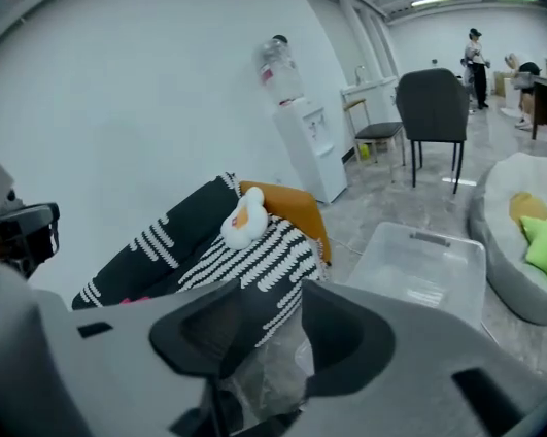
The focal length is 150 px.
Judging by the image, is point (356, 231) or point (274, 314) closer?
point (274, 314)

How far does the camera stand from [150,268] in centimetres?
79.1

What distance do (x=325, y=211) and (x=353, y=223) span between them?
0.28 meters

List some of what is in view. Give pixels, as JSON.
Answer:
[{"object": "white water dispenser", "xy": [299, 141]}]

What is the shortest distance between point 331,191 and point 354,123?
0.81 metres

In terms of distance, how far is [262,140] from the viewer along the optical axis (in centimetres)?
109.2

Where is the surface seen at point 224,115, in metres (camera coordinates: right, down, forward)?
(-0.334, -0.689, 0.891)

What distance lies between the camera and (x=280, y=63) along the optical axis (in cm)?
75.2

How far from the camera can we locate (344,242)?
965 millimetres

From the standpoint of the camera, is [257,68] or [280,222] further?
[257,68]

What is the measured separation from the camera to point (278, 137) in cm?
116.0

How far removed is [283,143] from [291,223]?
832 millimetres

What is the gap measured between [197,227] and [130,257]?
47.4cm

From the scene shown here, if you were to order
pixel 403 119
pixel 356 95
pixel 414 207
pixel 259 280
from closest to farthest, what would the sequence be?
1. pixel 259 280
2. pixel 403 119
3. pixel 414 207
4. pixel 356 95

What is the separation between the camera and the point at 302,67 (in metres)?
1.08

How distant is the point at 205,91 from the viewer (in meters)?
0.77

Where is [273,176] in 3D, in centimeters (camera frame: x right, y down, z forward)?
(0.1, -33.9, 123.1)

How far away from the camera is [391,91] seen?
4.088ft
